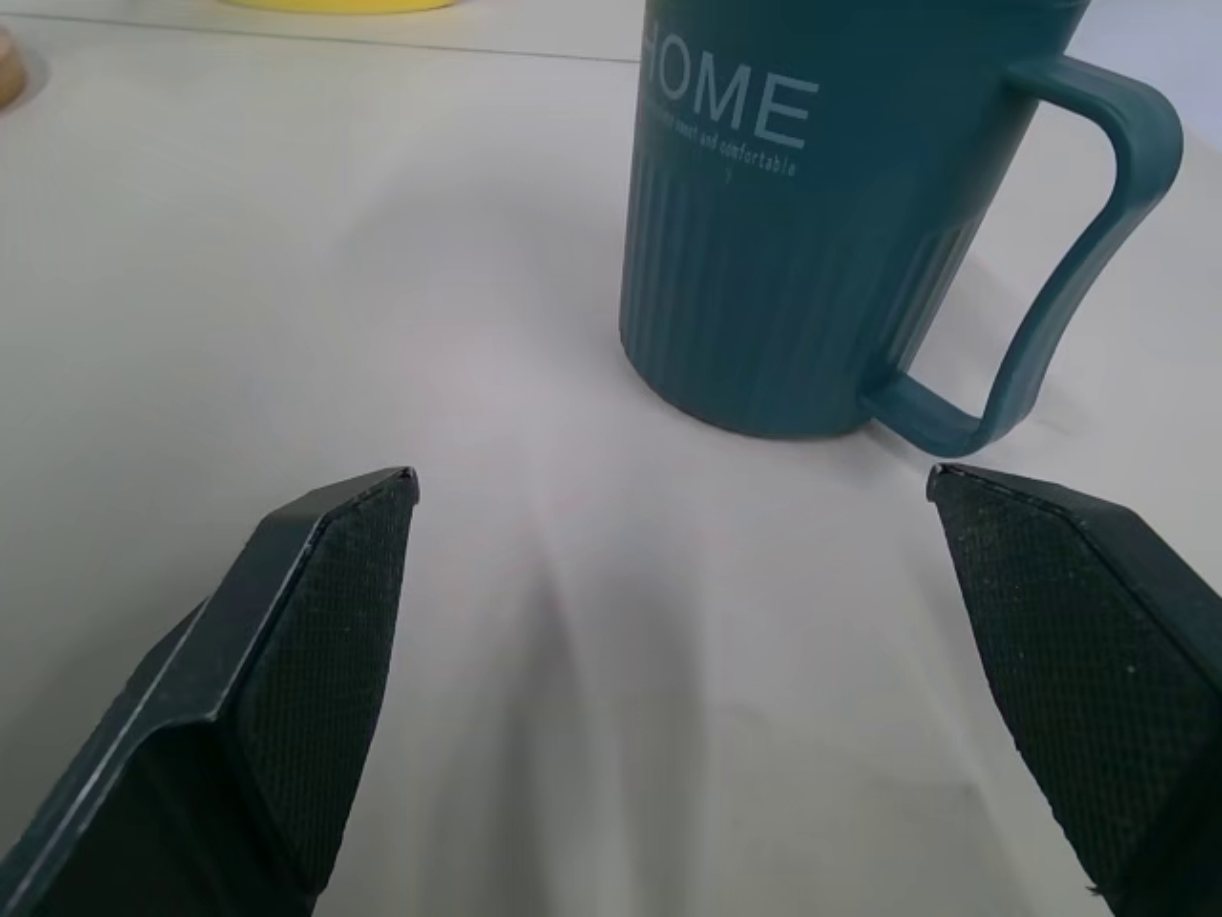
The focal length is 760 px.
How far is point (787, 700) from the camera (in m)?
0.13
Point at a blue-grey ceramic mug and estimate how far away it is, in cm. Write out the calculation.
Position in the image: (812, 209)
Endpoints: (628, 198), (1127, 237)
Span in pixels = sqrt((1127 - 628)^2 + (237 - 198)^2) = 501 px
Actual span: about 9.3 cm
Distance from the camera = focal length * actual span / span in pixels = 760 * 9.3 / 501 = 14.1 cm
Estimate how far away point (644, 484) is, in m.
0.16
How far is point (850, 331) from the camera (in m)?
0.15
